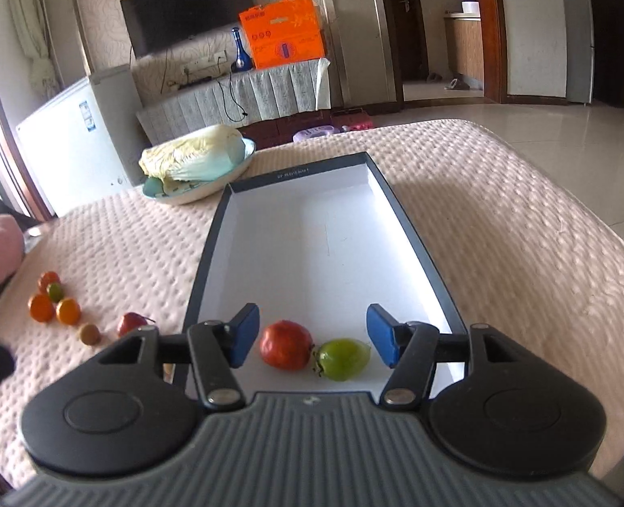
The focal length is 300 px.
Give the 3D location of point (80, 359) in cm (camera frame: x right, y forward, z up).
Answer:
(-24.2, 23.1, -11.6)

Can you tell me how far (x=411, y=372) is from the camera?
6.5cm

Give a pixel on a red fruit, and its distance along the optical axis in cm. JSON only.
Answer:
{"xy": [286, 345], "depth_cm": 18.0}

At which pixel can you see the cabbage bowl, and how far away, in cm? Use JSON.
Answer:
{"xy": [194, 193], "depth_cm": 39.6}

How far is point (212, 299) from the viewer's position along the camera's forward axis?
242 millimetres

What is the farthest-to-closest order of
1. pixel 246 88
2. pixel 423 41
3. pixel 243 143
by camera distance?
pixel 423 41 → pixel 246 88 → pixel 243 143

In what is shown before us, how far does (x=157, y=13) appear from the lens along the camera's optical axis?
53.38 inches

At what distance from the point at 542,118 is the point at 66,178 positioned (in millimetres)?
3617

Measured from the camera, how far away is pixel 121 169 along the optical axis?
61.17 inches

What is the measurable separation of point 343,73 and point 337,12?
45.6cm

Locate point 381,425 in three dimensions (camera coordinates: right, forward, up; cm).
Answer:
(1.3, 4.9, -3.2)

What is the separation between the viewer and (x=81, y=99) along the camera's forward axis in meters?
1.203

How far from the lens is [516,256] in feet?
0.746

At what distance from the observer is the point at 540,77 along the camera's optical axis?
172.5cm

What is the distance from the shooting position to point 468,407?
0.050m

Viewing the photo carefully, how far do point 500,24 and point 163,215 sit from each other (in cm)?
264.1

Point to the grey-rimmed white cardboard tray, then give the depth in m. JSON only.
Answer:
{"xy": [328, 238], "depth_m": 0.296}

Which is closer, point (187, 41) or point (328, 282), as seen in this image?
point (328, 282)

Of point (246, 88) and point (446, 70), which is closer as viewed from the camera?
point (246, 88)

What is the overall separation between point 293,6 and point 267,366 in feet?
5.510
